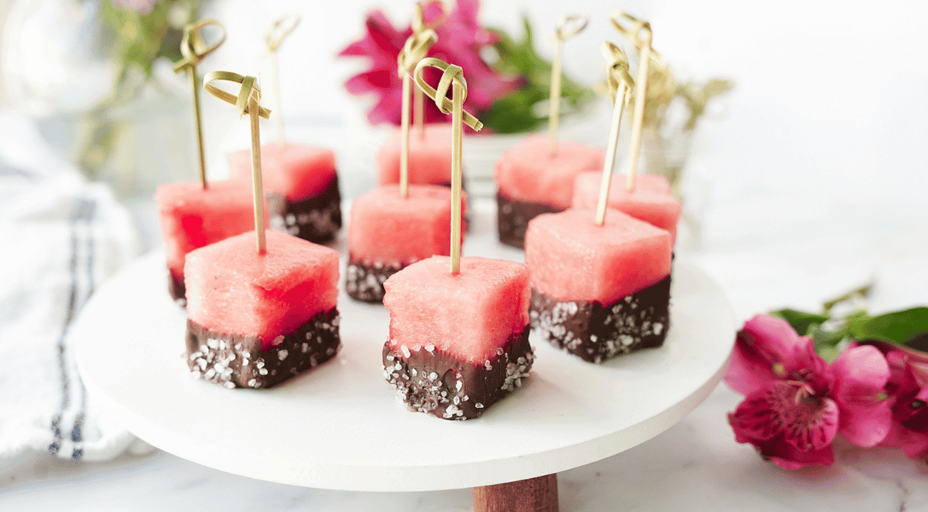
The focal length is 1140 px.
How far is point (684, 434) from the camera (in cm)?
41.8
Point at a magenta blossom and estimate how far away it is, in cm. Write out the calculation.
Location: (804, 394)
Opposite edges: (728, 369), (888, 426)
Size in pixels = √((888 − 728)² + (426 − 369)²) = 170 px
Real size ≈ 5.8 cm
Distance from the camera = focal length × real size ÷ size in pixels = 1140 × 5.8 ÷ 170 = 38.9 cm
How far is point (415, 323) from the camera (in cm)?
35.1
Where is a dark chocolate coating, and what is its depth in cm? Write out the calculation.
Location: (257, 362)
Opposite edges: (187, 362), (341, 343)
Size in pixels = √((341 − 187)² + (362 − 343)²) = 155 px
Real size ≈ 5.0 cm
Distance from the camera = focal length × real size ÷ size in pixels = 1140 × 5.0 ÷ 155 = 36.8 cm
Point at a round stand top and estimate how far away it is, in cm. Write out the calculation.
Location: (364, 407)
Opposite edges: (90, 388), (707, 393)
Size in pixels = √((707 − 90)² + (393 − 388)²) = 617 px
Real size ≈ 19.4 cm
Distance from the camera = focal length × real size ÷ size in pixels = 1140 × 19.4 ÷ 617 = 35.8 cm
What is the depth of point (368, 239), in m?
0.422
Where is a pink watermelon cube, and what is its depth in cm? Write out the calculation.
Location: (458, 334)
Opposite edges: (431, 412), (481, 258)
Size in pixels = √((481 − 431)² + (412 − 258)²) = 162 px
Real size ≈ 5.0 cm
Distance from the camera = focal length × real size ÷ size in pixels = 1140 × 5.0 ÷ 162 = 35.2 cm
